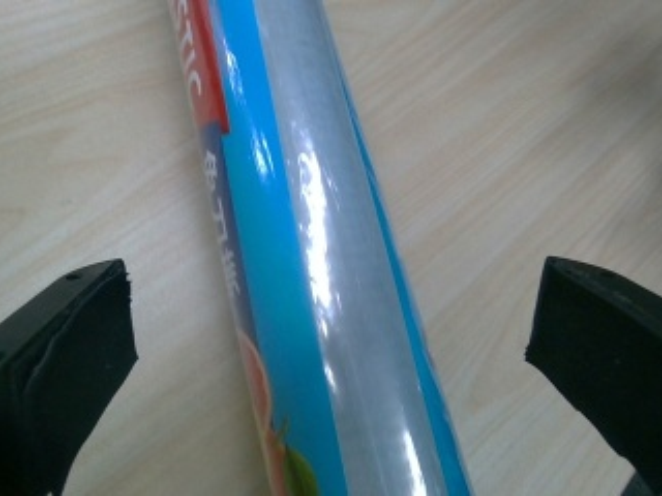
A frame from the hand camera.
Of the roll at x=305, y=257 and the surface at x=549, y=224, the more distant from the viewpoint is the surface at x=549, y=224.
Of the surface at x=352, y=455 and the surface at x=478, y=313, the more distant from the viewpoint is the surface at x=478, y=313.
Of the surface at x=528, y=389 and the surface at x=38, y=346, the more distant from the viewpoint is the surface at x=528, y=389.
